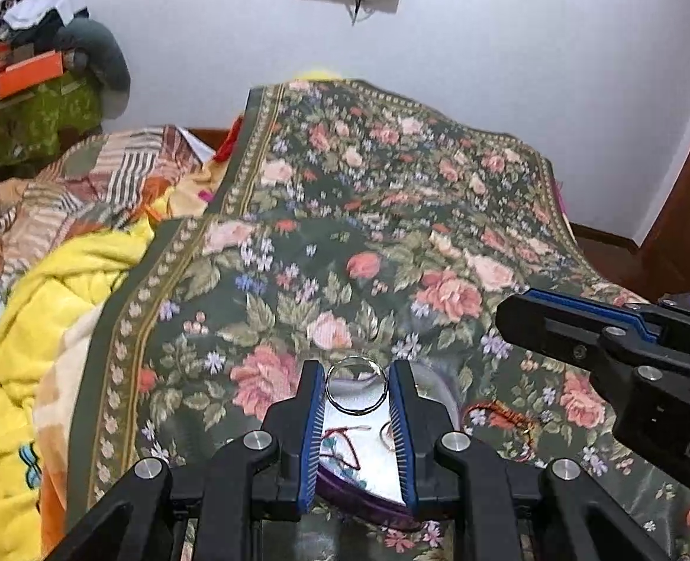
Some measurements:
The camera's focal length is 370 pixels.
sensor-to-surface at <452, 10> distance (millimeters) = 1118
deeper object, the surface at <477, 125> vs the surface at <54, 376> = surface at <477, 125>
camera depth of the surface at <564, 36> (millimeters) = 1130
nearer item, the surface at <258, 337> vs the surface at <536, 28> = surface at <258, 337>
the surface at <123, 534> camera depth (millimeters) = 49
